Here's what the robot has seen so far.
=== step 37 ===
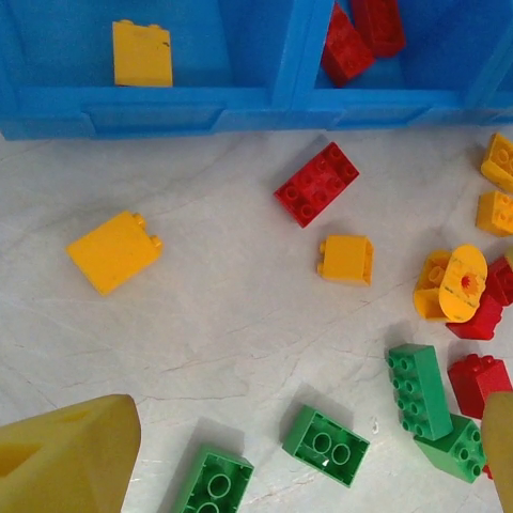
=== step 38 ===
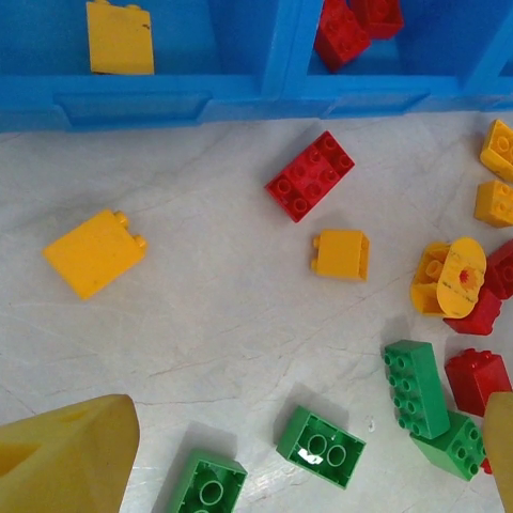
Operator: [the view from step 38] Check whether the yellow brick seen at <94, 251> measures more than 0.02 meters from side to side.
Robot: Yep
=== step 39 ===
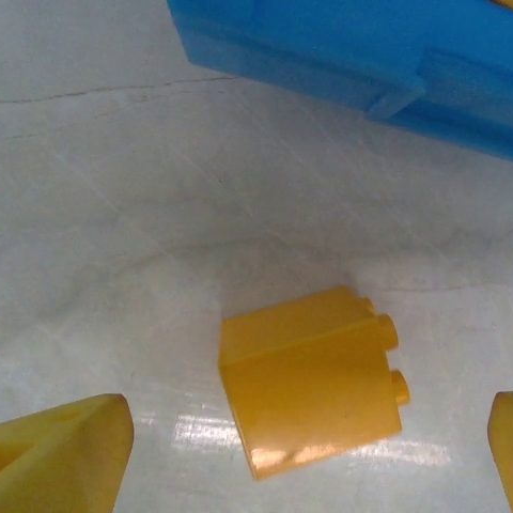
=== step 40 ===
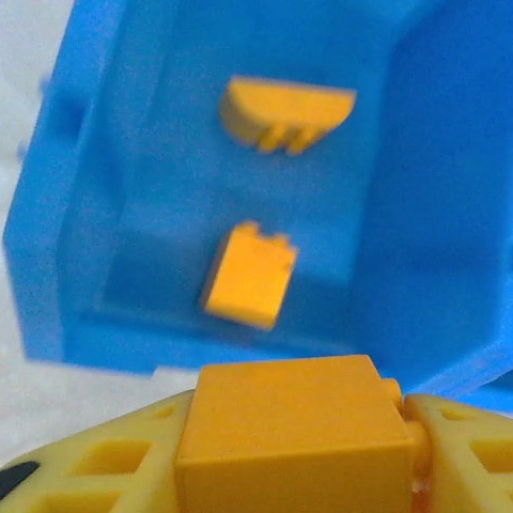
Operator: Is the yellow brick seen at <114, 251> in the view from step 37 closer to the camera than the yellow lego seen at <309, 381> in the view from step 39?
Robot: Nope
